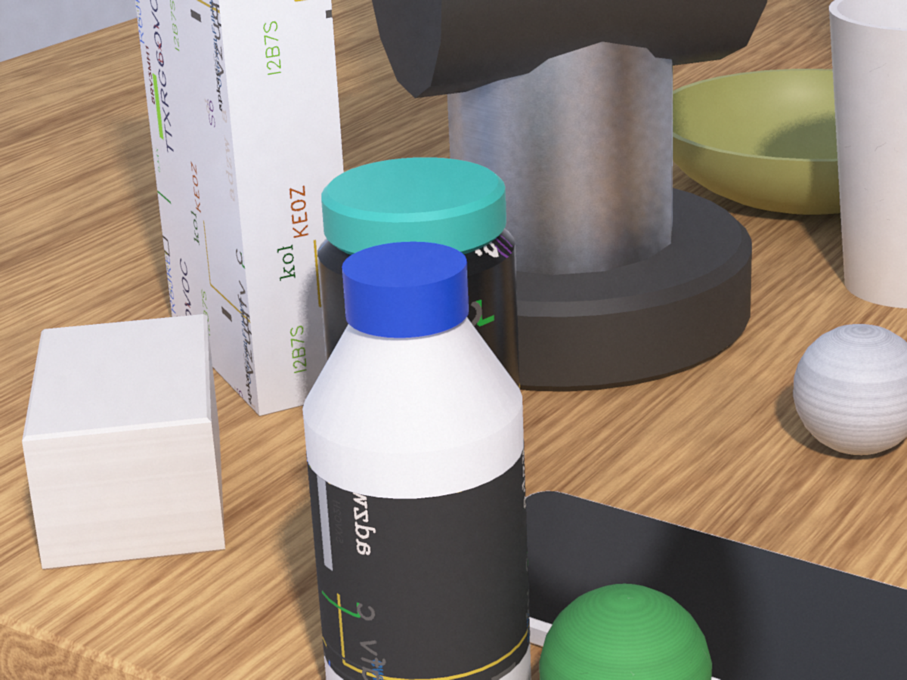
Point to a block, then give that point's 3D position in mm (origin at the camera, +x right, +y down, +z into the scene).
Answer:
[125,443], at (-97, 31, 532)

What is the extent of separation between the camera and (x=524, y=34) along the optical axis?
1.985 ft

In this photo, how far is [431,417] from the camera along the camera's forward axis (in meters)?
0.423

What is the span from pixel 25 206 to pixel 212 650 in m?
0.411

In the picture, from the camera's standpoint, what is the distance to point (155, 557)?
54.9 cm

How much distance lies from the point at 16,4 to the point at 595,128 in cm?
271.0

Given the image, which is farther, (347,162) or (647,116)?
(347,162)

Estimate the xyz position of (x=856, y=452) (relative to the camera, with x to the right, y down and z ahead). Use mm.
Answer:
(130, 36, 580)

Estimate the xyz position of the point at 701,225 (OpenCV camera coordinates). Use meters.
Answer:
(0.096, -0.044, 0.694)

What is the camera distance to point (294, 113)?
60.1 cm

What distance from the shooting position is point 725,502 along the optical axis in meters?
0.565

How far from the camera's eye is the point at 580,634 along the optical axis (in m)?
0.433

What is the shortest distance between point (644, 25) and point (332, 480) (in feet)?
0.825

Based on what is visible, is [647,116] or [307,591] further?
[647,116]

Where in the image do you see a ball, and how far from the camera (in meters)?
[854,389], 0.566 meters

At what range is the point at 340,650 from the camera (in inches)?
17.95

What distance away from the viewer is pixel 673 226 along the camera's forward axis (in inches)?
27.36

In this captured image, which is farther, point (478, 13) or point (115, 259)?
point (115, 259)

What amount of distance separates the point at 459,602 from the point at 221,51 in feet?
0.746
